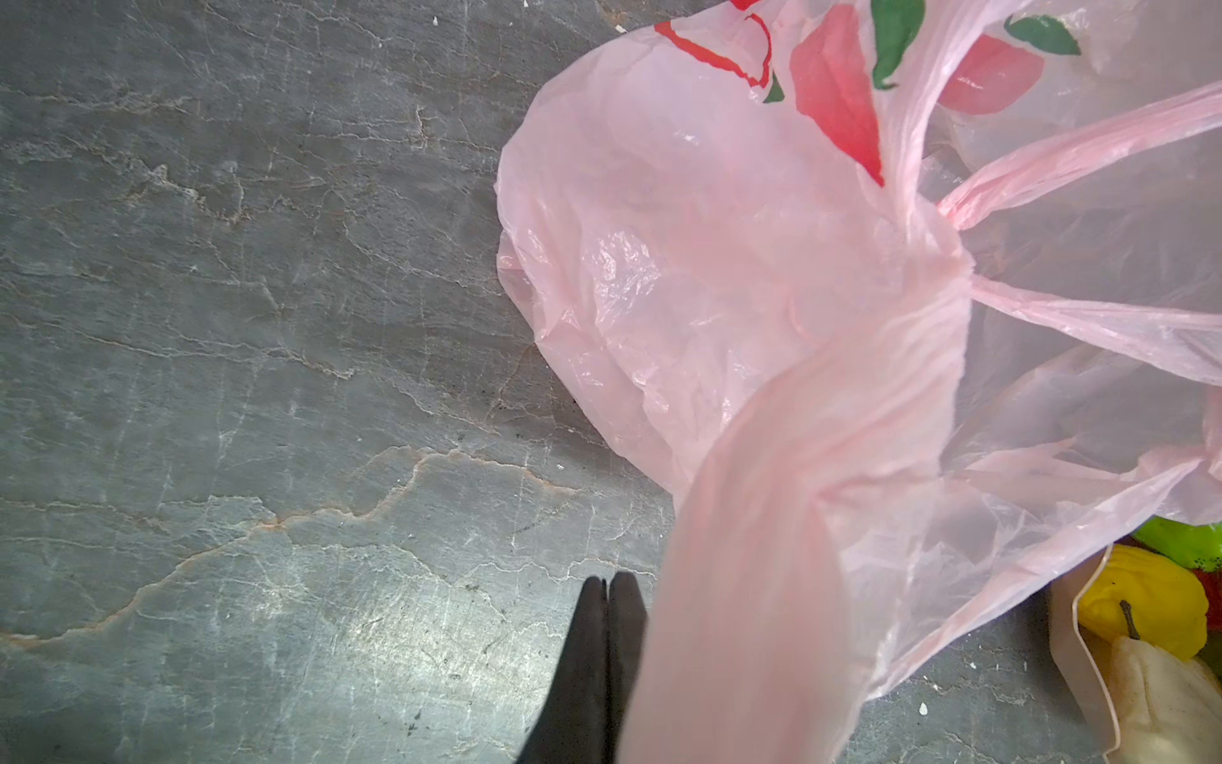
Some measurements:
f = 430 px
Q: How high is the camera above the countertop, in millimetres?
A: The camera is at 229 mm.
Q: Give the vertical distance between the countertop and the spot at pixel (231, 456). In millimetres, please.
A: It's 0 mm up.
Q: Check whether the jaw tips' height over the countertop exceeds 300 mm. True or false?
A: False
